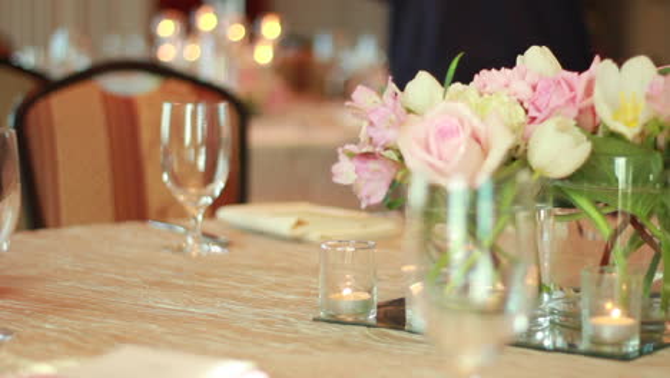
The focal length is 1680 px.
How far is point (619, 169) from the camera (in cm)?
137.8
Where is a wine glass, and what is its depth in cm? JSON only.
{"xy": [195, 162], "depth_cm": 179.9}
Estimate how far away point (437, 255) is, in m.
1.13
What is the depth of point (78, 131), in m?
2.41
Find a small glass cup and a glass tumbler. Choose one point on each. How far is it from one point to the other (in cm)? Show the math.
Small glass cup: pixel (612, 309), depth ≈ 134.9 cm
Glass tumbler: pixel (348, 281), depth ≈ 147.1 cm
Difference across the image ≈ 21.2 cm
Depth difference = 147.1 - 134.9 = 12.2 cm
Straight-line distance = √(difference across the image² + depth difference²) = √(21.2² + 12.2²) = 24.5 cm
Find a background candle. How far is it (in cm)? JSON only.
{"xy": [613, 330], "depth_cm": 134.6}
